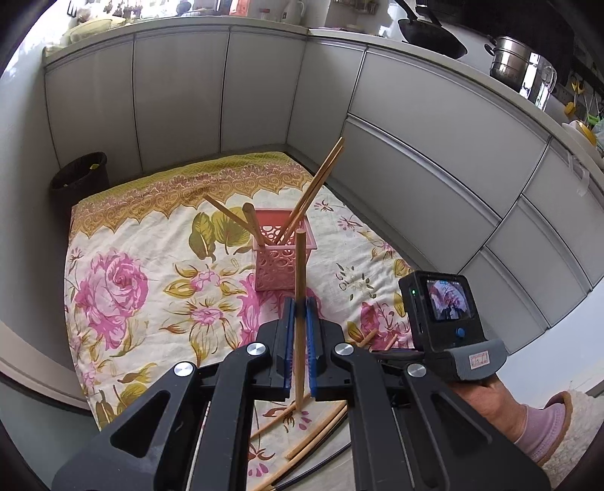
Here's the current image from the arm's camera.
Depth to the point at (362, 187), please. I need it in inches. 37.6
Depth to the point at (306, 136), please. I need it in inches. 43.8
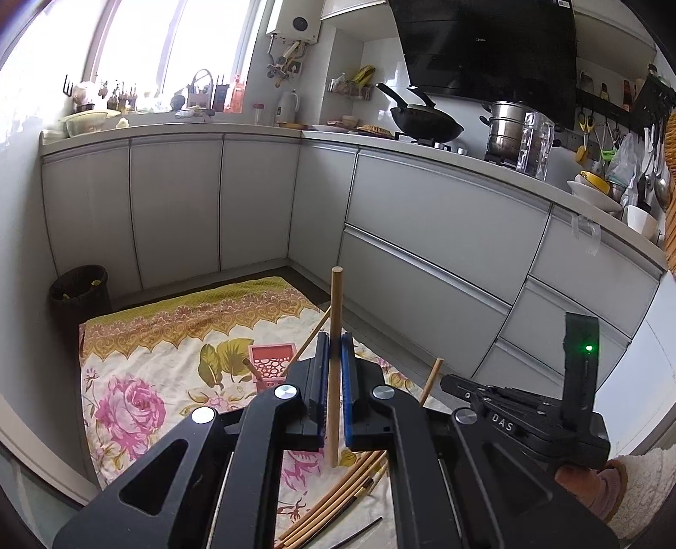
Depth to the point at (243, 82), please. I need it in inches. 50.3
Depth to the point at (557, 200), please. I need it in inches. 19.4
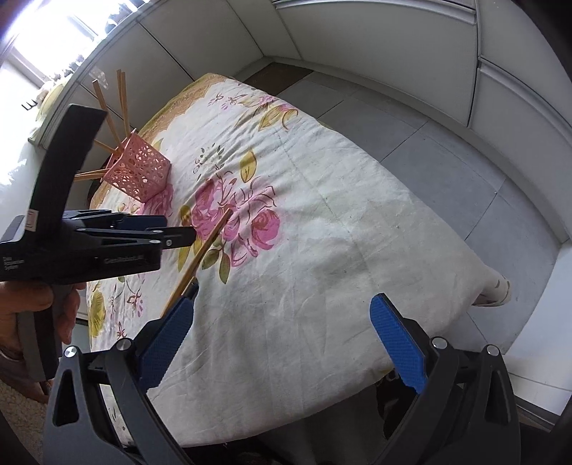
Depth to the point at (330, 101), please. I need it in inches. 27.1
Depth to the point at (419, 388), please. I need it in inches. 2.1
